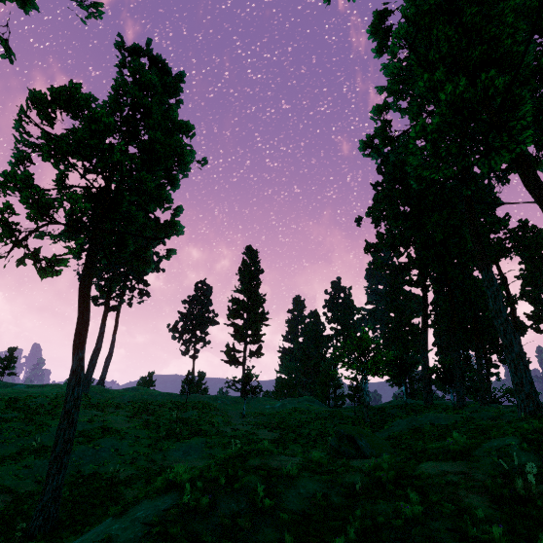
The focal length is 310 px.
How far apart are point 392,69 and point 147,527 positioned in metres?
17.0

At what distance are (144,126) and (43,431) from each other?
69.5 feet

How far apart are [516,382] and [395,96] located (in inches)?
644

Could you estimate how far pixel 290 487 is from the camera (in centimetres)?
818

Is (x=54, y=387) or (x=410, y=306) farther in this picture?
(x=410, y=306)

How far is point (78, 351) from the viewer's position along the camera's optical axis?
1186cm

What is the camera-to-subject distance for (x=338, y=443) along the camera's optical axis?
47.1 feet

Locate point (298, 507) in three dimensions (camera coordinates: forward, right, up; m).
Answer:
(7.49, 0.67, -5.89)

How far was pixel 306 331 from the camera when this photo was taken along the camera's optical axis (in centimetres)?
6545

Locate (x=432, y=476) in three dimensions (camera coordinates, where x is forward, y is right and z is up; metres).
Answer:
(7.66, 4.09, -5.22)

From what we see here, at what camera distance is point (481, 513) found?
510cm

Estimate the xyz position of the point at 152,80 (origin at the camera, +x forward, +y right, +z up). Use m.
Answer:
(17.03, -6.32, 10.09)

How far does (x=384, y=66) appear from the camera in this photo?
1328 cm

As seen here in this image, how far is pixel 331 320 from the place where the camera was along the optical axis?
2435 inches

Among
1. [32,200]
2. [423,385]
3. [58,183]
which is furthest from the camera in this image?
[423,385]

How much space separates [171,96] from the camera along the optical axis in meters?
19.7

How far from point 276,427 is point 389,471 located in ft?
64.4

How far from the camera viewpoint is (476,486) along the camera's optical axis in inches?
282

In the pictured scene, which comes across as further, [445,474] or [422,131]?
[422,131]

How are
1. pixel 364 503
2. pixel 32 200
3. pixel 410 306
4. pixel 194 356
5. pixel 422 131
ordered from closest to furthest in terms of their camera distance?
pixel 364 503 → pixel 422 131 → pixel 32 200 → pixel 194 356 → pixel 410 306

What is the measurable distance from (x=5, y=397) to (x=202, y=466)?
29.9 m

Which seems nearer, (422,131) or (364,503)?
(364,503)

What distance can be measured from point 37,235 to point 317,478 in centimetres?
1383
